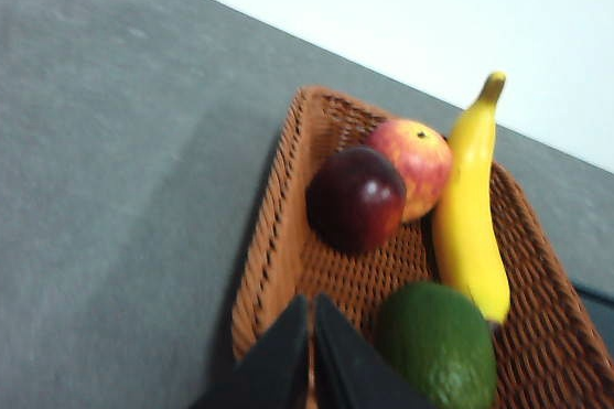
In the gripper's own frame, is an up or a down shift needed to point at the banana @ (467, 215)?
down
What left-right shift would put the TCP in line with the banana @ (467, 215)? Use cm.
10.8 to the right
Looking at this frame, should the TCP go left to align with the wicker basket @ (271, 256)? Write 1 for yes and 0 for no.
1
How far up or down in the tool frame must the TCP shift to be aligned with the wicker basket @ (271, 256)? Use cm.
3.3 down
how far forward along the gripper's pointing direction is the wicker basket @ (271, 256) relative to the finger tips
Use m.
0.090
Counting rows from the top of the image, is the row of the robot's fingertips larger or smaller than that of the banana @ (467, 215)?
larger
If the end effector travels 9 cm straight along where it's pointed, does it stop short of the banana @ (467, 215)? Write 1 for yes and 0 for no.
1
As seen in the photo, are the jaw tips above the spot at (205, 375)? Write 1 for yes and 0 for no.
1
